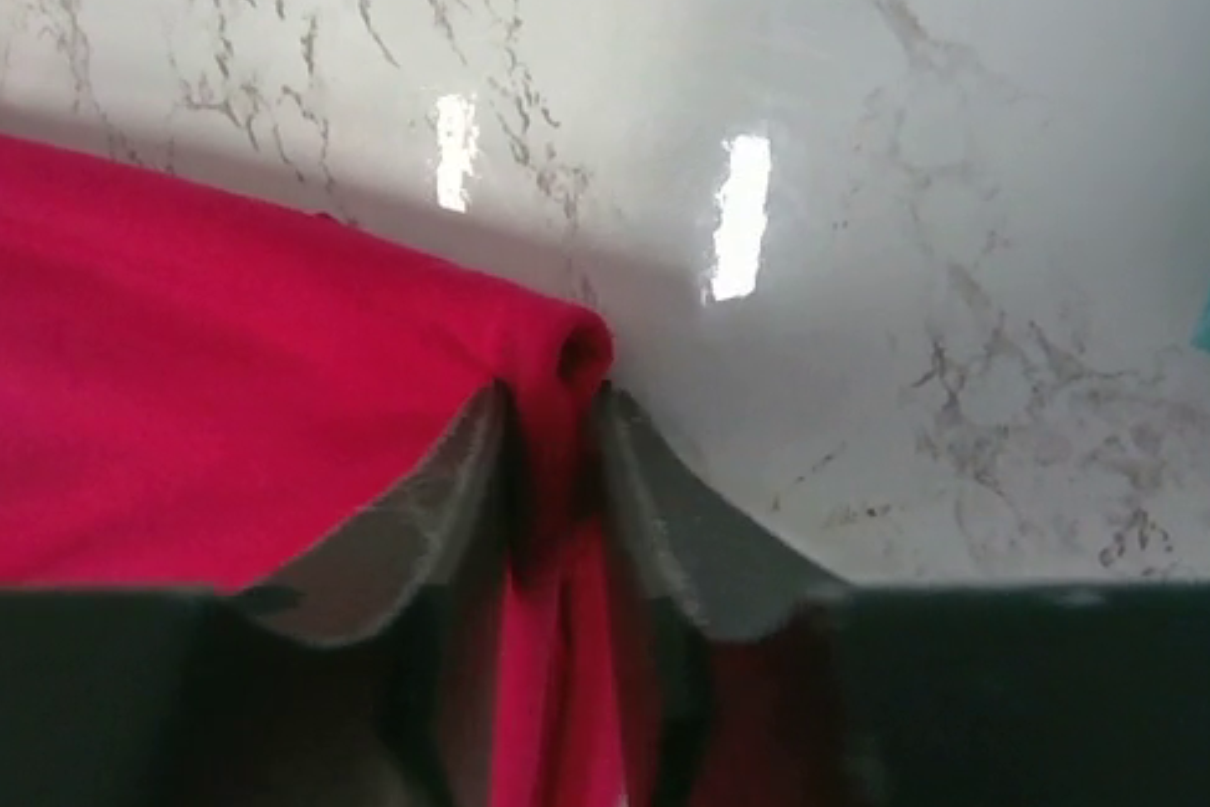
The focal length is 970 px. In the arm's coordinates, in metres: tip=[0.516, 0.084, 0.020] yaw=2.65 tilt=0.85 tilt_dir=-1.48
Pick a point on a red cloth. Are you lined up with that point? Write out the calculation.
Red cloth: at (132, 376)
Where the gripper would land if lowered vertically: (554, 416)
Error right in the image: about -0.107 m
Error up in the image: about -0.010 m (measured in the arm's xy plane; from this camera angle, the point appears above the landing spot)
Image right, in the arm's axes = (cos(yaw), sin(yaw)) = (cos(2.65), sin(2.65)) = (-0.882, 0.472)
Image up, in the arm's axes = (-sin(yaw), cos(yaw)) = (-0.472, -0.882)
Move = error right * image right + error up * image up = -0.107 * (-0.882, 0.472) + (-0.010) * (-0.472, -0.882) = (0.099, -0.042) m
New position = tip + move = (0.516, 0.084) + (0.099, -0.042) = (0.615, 0.042) m
Distance to move = sqrt(0.099^2 + (-0.042)^2) = 0.108 m
Lined up (within 0.02 m)? 0.108 >= 0.02, so no
